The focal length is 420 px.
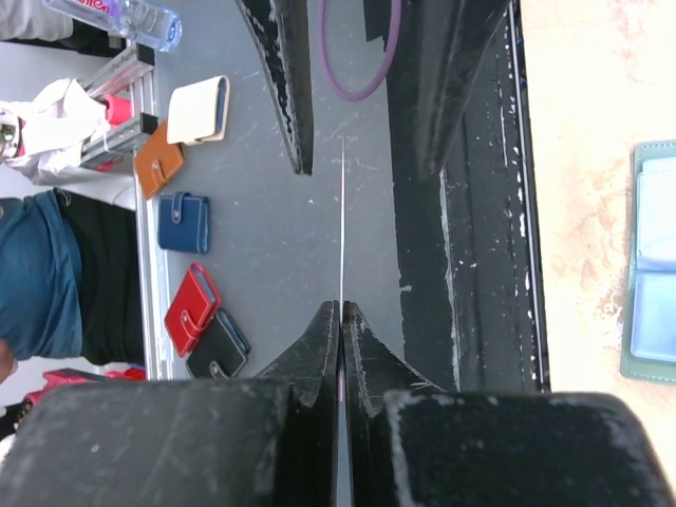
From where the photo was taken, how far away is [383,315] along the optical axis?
0.389m

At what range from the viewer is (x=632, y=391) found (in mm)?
279

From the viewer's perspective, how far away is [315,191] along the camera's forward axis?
1.424ft

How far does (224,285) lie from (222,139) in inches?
7.29

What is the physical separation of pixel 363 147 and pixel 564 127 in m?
0.173

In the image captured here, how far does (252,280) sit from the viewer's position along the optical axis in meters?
0.498

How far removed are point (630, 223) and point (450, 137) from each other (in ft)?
0.768

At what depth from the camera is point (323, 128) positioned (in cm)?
42.6

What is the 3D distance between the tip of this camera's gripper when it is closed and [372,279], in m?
0.248

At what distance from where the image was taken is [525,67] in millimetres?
313

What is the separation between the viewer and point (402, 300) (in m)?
0.376

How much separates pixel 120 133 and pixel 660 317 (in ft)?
2.305

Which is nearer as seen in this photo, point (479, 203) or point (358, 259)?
point (479, 203)

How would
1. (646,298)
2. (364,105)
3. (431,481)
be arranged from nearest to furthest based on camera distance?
(431,481) < (646,298) < (364,105)

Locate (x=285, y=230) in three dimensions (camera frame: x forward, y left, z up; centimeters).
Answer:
(46.2, 6.7, 3.2)

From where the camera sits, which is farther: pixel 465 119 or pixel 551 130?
pixel 465 119

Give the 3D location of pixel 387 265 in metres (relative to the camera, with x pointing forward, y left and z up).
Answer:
(0.385, -0.038, -0.005)

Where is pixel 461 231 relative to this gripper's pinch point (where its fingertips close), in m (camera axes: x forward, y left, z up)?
(0.195, -0.096, 0.041)

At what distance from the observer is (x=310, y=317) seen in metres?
0.444

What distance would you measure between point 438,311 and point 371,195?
4.88 inches

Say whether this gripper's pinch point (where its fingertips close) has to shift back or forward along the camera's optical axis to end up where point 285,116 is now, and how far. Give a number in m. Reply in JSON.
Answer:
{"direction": "back", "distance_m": 0.043}

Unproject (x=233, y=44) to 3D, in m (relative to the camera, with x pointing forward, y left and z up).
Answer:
(0.506, 0.138, 0.264)

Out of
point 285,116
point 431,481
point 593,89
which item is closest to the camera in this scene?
point 431,481

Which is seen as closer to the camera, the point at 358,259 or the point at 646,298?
the point at 646,298

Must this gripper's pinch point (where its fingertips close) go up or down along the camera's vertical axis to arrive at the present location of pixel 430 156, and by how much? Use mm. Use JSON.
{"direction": "up", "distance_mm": 46}

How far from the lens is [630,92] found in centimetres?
27.4

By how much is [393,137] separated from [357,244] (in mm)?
105
